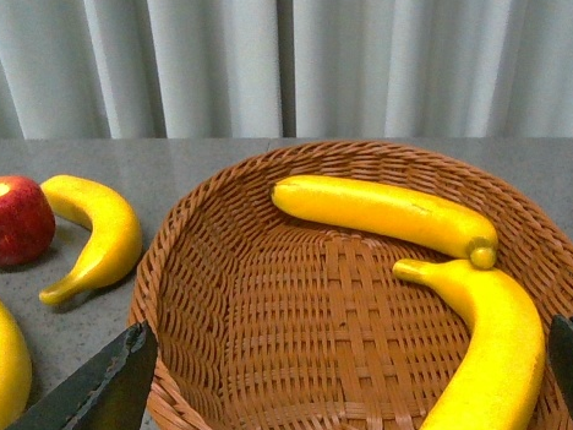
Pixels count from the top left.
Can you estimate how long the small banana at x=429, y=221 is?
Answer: 0.175 metres.
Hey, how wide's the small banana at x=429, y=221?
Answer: 0.038 metres.
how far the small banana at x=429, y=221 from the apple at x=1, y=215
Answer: 0.316 metres.
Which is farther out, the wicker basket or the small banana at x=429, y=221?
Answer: The small banana.
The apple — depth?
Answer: 0.360 metres.
